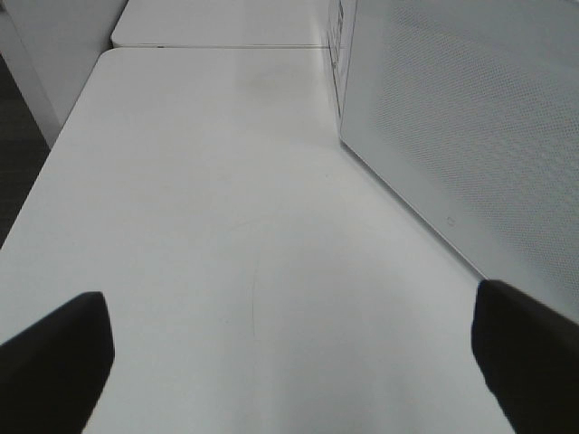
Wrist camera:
<question>I'd like the distance from the camera to the microwave near (x=457, y=90). Use mm. Digits only.</question>
<answer>353</answer>
<question>So is the microwave near (x=457, y=90) left of the fingers, or right of them?</question>
<answer>right</answer>
